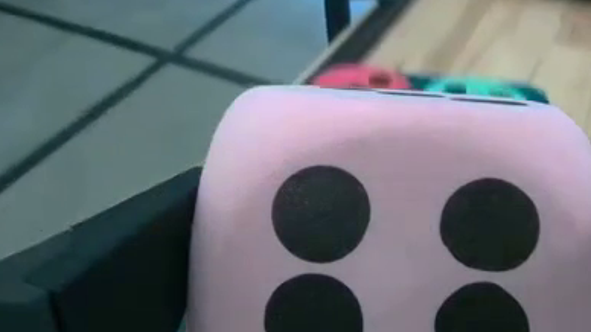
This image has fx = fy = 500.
Suppose the image is rotated 180 degrees. Which of the pink die at column 405, row 236 or the red die at column 348, row 76 would end up nearer the bottom edge?
Answer:
the red die
Switching sharp focus from the red die at column 348, row 76 to the pink die at column 405, row 236, should the focus distance move farther or nearer?
Answer:
nearer
